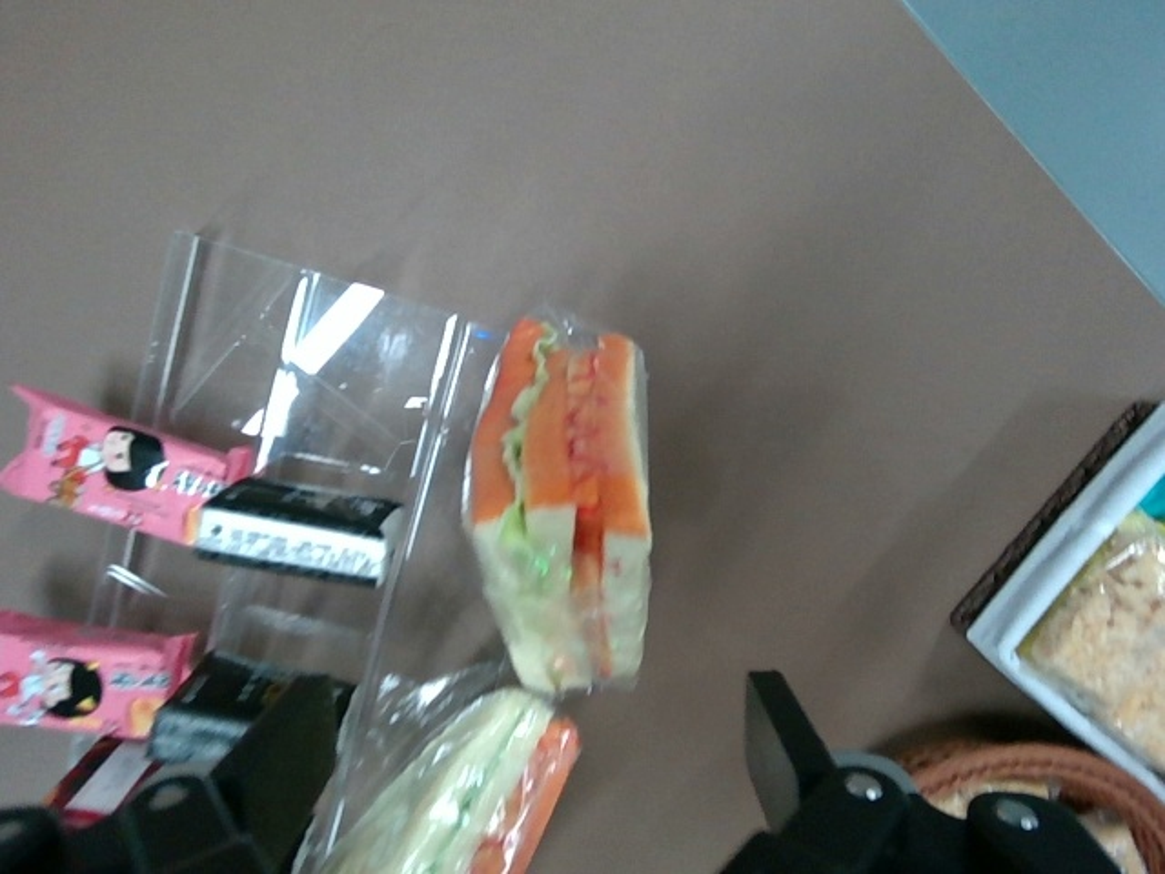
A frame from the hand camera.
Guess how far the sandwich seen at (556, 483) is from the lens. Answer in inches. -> The camera is 7.3 in from the sandwich seen at (556, 483).
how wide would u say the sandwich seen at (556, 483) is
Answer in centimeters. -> About 4.9 cm.
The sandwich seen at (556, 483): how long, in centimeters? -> Looks like 14.3 cm.
